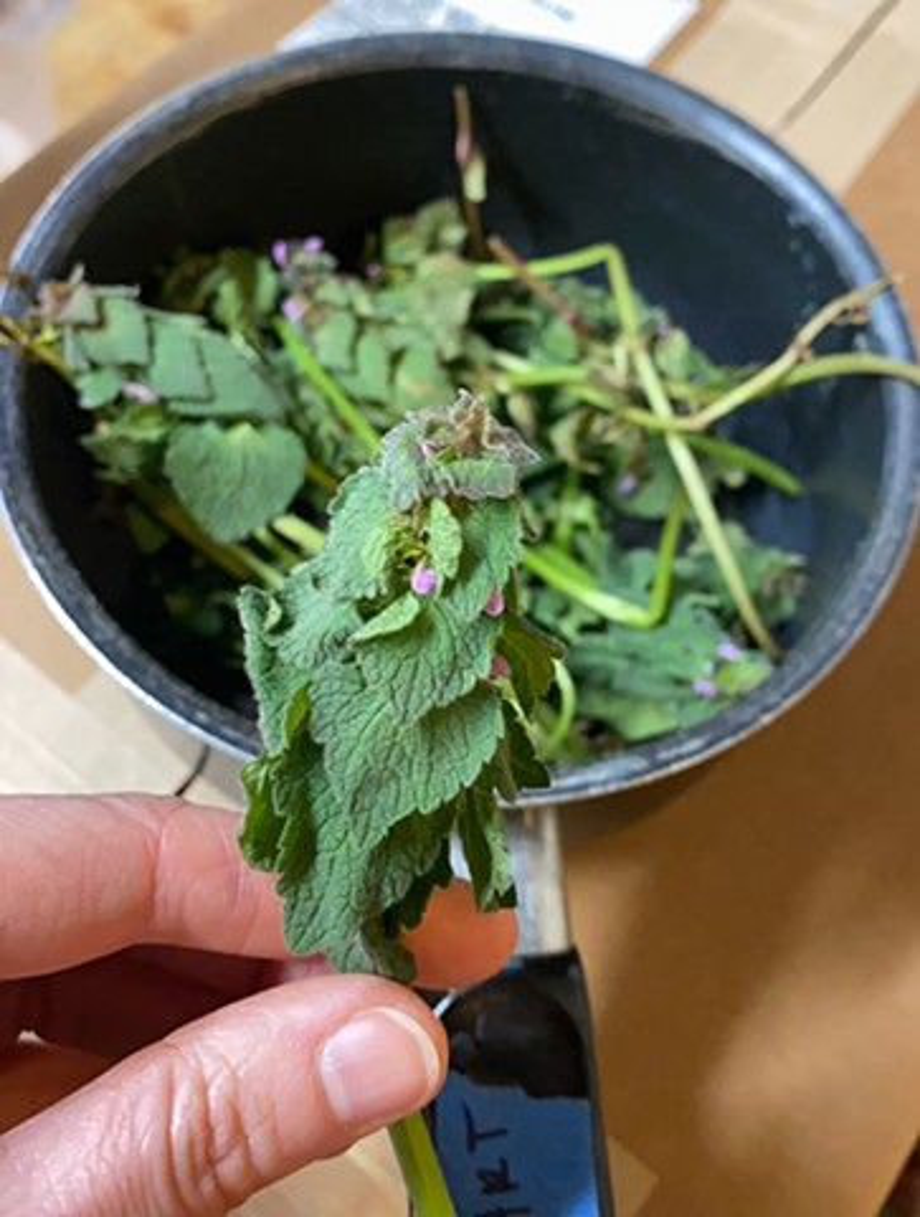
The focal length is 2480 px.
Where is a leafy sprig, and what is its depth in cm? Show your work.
Position in the image: (399, 690)
Edge pixels: (343, 964), (465, 396)
Size in pixels = √((465 - 343)² + (964 - 396)²) = 581 px
Physical size ≈ 5.5 cm
Distance = focal length × physical size / size in pixels = 2480 × 5.5 / 581 = 23.5 cm
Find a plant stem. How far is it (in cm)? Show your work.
Position in the image: (665, 406)
Edge pixels: (609, 244), (776, 655)
Size in pixels = √((776 - 609)² + (655 - 244)²) = 444 px
Physical size ≈ 6.9 cm
Distance = focal length × physical size / size in pixels = 2480 × 6.9 / 444 = 38.5 cm
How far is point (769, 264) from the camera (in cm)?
37.7
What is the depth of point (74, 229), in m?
0.348
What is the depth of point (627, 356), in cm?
38.9
